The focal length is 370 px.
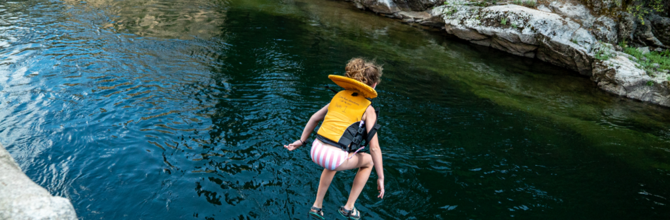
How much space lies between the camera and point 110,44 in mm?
10516

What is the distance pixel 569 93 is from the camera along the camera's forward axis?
36.4 feet

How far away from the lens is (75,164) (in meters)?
4.99

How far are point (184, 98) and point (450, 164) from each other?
5287 mm

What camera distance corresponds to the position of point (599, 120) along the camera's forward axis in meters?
9.09

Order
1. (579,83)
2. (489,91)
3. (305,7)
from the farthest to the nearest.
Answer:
(305,7)
(579,83)
(489,91)

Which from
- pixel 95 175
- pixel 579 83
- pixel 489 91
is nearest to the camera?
pixel 95 175

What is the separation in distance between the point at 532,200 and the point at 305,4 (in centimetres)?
1793

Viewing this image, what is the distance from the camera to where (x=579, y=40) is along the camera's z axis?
13.3m

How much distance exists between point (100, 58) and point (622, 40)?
17.3 m

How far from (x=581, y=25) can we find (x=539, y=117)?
7779 millimetres

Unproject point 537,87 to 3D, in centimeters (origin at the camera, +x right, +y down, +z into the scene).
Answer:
(617, -70, 1136)

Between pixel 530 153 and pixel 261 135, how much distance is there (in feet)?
15.8

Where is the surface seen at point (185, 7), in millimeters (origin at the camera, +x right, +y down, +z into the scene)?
(-6687, -4594, 16688)

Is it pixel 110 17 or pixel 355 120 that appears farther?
pixel 110 17

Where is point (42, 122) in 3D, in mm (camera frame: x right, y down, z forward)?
(-4721, 200, 6016)

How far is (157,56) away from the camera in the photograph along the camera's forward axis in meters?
9.93

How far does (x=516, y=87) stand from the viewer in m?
11.1

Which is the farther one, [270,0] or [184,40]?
[270,0]

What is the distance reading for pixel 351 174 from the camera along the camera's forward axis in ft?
17.7

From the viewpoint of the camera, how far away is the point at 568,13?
48.6ft

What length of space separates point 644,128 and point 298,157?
855 cm

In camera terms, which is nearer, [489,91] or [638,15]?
[489,91]
